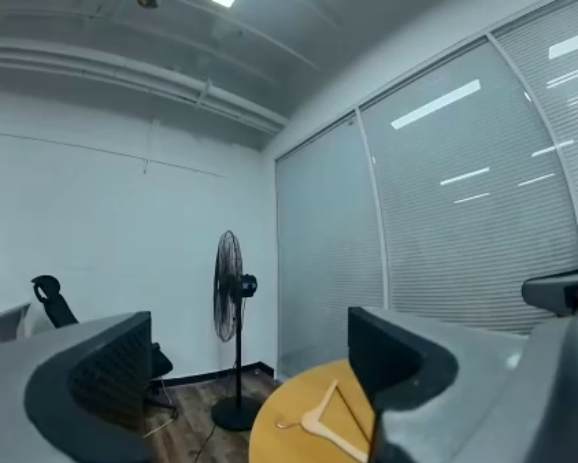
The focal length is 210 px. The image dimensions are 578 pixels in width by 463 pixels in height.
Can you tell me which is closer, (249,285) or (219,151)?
(249,285)

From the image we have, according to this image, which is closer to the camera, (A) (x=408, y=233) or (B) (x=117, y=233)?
(A) (x=408, y=233)

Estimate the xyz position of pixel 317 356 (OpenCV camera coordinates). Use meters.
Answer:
(0.251, 1.016, 1.586)

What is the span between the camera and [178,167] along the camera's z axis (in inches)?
69.45

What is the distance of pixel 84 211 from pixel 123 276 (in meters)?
0.631

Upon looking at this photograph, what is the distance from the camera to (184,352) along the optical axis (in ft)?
5.131

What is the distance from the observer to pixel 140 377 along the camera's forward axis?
58mm

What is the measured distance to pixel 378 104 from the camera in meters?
1.330

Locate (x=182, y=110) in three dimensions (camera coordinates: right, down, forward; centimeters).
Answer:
(-113.4, -133.7, 184.5)

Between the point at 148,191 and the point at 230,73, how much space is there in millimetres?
1683

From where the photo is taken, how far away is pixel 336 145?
1.626m

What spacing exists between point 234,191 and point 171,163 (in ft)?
2.364

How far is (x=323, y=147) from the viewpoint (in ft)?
5.666

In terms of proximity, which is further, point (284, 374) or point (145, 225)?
point (284, 374)

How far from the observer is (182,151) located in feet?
5.929

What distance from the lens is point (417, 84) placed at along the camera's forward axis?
1.103 meters

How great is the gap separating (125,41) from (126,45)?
69mm

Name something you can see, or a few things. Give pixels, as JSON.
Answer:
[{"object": "hanger", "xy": [329, 419]}]
